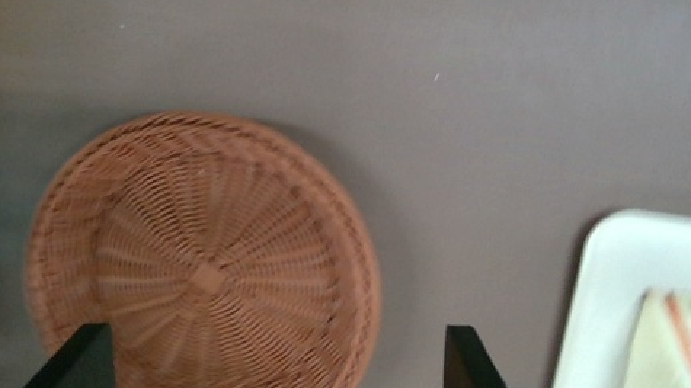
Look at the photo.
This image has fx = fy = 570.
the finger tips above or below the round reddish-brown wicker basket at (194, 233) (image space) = below
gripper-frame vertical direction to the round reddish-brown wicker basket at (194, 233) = down
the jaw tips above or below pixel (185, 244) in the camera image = below
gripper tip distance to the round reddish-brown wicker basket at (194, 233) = 13.3 inches
